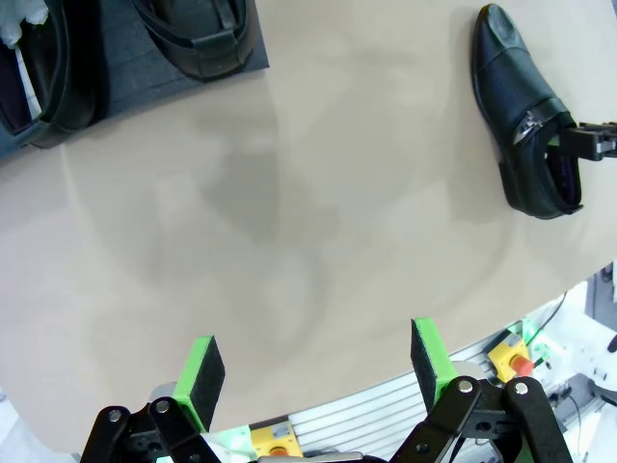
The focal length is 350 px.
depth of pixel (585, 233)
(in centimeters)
Approximately 47.0 centimeters.
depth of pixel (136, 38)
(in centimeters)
Approximately 22.5 centimeters.
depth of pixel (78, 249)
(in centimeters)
Approximately 31.6 centimeters.
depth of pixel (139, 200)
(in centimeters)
Approximately 32.1 centimeters.
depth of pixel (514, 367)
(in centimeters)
Approximately 57.6 centimeters.
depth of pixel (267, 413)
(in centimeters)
Approximately 40.5 centimeters.
